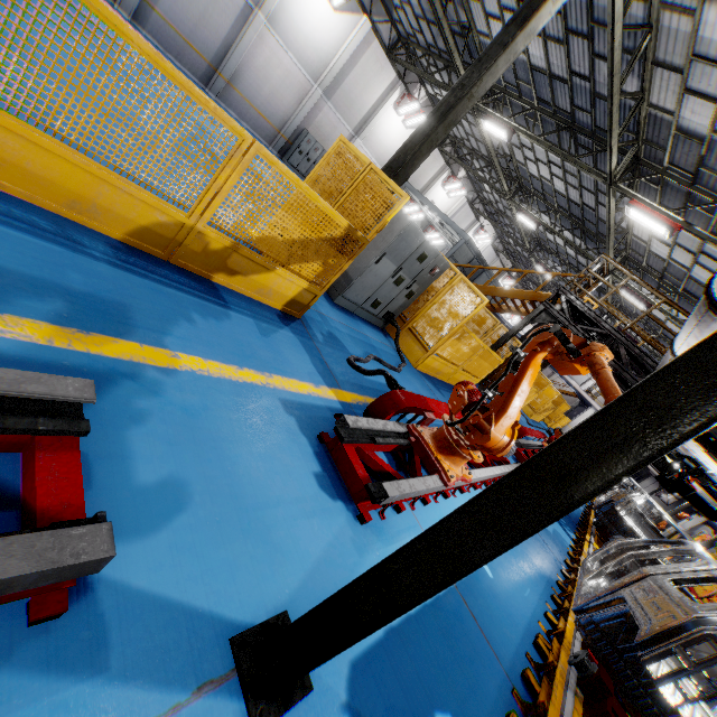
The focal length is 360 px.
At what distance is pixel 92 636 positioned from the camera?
137 centimetres

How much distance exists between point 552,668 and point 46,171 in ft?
19.7

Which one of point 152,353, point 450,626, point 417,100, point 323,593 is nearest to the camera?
point 323,593

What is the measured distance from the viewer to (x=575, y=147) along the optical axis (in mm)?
14547

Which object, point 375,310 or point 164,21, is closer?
point 375,310

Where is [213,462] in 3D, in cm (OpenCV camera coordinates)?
(-95, 68, 236)

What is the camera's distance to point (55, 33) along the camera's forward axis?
2.28 meters

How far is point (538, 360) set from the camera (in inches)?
145

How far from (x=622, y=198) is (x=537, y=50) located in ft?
19.8

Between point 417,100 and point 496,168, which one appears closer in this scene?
point 496,168

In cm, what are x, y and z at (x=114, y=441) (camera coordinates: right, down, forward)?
(-134, 46, 197)

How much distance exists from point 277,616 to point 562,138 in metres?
19.0

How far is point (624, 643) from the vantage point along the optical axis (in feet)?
10.8

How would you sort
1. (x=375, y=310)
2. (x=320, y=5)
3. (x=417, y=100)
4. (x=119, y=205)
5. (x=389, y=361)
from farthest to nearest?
(x=417, y=100)
(x=320, y=5)
(x=375, y=310)
(x=389, y=361)
(x=119, y=205)

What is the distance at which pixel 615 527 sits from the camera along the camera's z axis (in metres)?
9.70

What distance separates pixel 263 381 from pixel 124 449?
155 centimetres

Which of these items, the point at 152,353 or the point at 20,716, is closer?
the point at 20,716

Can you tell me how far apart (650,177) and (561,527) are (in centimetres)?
1234

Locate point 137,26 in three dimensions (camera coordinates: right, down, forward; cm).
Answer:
(-916, -1375, 1484)

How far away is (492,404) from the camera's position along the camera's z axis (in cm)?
379

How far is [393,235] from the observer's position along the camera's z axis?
684cm

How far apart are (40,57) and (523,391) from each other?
308 inches

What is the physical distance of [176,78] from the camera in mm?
2695
